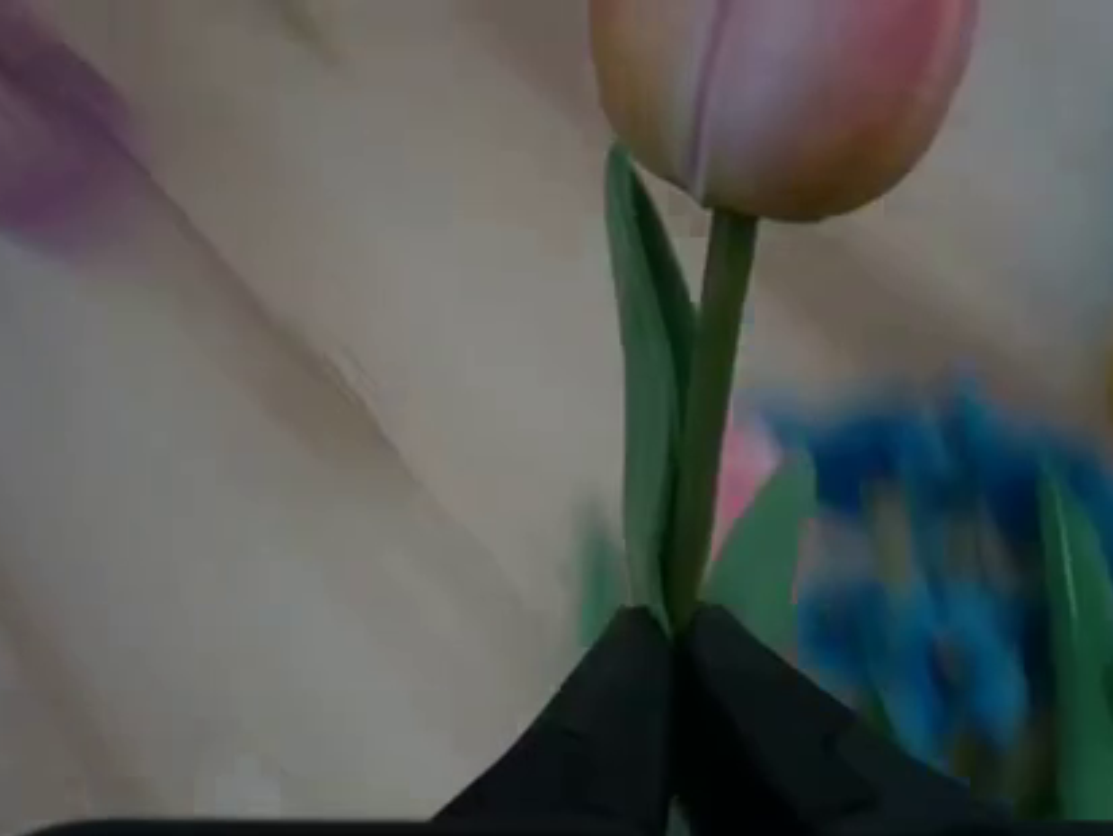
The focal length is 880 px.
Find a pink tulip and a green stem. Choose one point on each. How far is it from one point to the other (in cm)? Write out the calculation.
Pink tulip: pixel (777, 98), depth ≈ 7.7 cm
Green stem: pixel (734, 227), depth ≈ 8.8 cm
Gap in the image plane ≈ 0.8 cm
Depth gap = 8.8 - 7.7 = 1.1 cm
Total distance = √(gap in the image plane² + depth gap²) = √(0.8² + 1.1²) = 1.4 cm
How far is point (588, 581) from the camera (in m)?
0.249
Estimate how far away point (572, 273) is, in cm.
27.0
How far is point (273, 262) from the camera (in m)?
0.294
